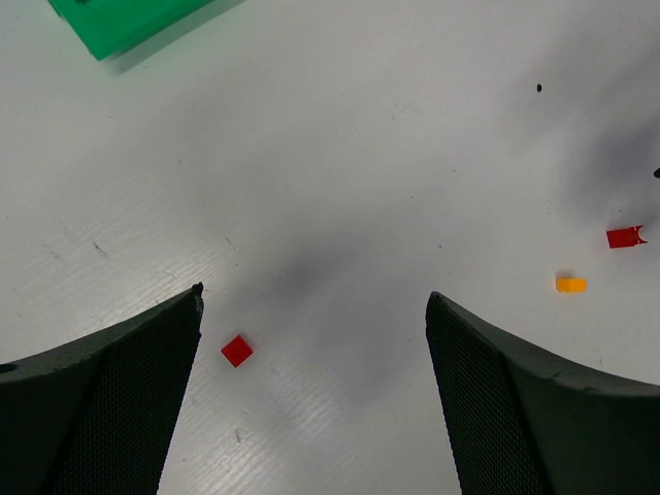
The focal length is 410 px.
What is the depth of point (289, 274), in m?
0.296
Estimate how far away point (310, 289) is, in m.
0.299
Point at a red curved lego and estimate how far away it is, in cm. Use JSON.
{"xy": [625, 237], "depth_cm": 34.6}
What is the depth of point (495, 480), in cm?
8.7
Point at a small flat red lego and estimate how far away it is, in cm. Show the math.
Location: (236, 351)
Endpoints: (227, 359), (247, 342)
Size in pixels = sqrt((247 - 227)^2 + (359 - 342)^2) = 26 px
True size ≈ 1.8 cm
Distance = focal length * true size / size in pixels = 410 * 1.8 / 26 = 28.4 cm
